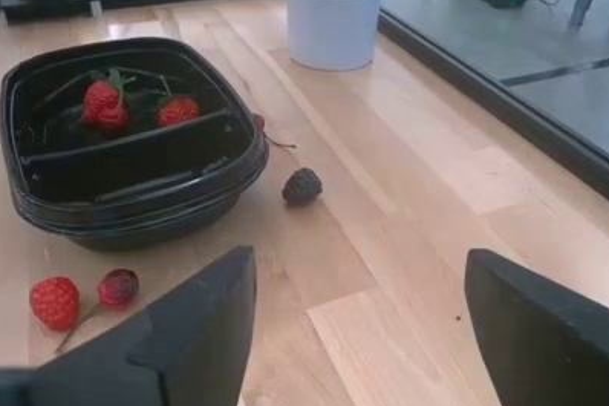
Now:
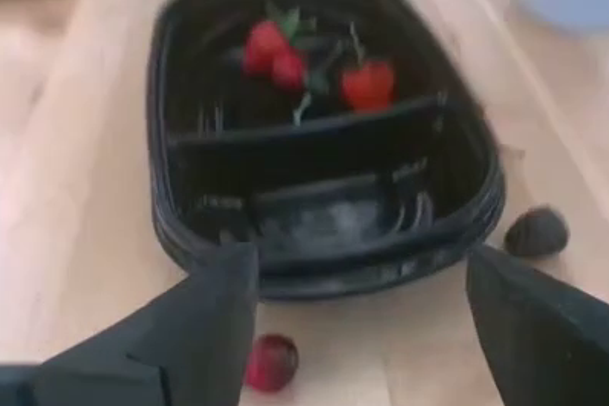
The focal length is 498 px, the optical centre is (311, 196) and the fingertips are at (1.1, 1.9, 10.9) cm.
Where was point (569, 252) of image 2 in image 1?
[324, 194]
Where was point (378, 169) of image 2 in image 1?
[192, 168]
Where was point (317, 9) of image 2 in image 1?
[137, 72]
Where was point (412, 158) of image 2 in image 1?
[215, 158]
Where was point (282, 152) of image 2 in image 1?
[114, 159]
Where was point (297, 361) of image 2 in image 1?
[137, 282]
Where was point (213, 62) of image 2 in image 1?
[55, 114]
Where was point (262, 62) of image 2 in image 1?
[96, 110]
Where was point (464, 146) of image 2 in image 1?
[242, 134]
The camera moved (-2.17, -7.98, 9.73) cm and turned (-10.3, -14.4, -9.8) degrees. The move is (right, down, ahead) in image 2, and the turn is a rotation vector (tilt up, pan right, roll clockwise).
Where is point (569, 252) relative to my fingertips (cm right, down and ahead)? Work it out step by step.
Same point in image 1: (324, 194)
Lens distortion: small
With the camera's turn undone = (324, 194) rotated by (10.3, 14.4, 9.8) degrees = (462, 115)
Disparity in y = 115 − 252 = -137 px
Pixels from centre = 115 − 196 = -81 px
Depth = (focal length × move down − pixels from centre × move ahead) / disparity = (498 × (-7.98) − (-81) × 9.73) / (-137) = (-3974.04 − (-788.13)) / (-137) = -3185.91 / (-137) = 23.3 cm
Right of the camera ≈ 12.3 cm
Down from the camera ≈ 2.6 cm
Offset = (right, down, depth) − fingertips = (12.3, 2.6, 23.3) − (1.1, 1.9, 10.9) = (11.2, 0.7, 12.4) cm
Would closing now pinch that exact spot? no
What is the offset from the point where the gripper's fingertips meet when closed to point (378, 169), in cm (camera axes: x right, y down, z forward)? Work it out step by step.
Same point in image 1: (192, 168)
Lens distortion: small
With the camera's turn undone = (192, 168) rotated by (10.3, 14.4, 9.8) degrees = (332, 69)
Disparity in y = 69 − 169 = -100 px
Pixels from centre = 69 − 196 = -127 px
Depth = (focal length × move down − pixels from centre × move ahead) / disparity = (498 × (-7.98) − (-127) × 9.73) / (-100) = (-3974.04 − (-1235.71)) / (-100) = -2738.33 / (-100) = 27.4 cm
Right of the camera = (x − centre x) × depth / focal length = (378 − 311) × 27.4 / 498 = 3.7 cm
Down from the camera = (y − centre y) × depth / focal length = (169 − 196) × 27.4 / 498 = -1.5 cm
Offset = (right, down, depth) − fingertips = (3.7, -1.5, 27.4) − (1.1, 1.9, 10.9) = (2.6, -3.4, 16.5) cm
Would closing now pinch that exact spot? no
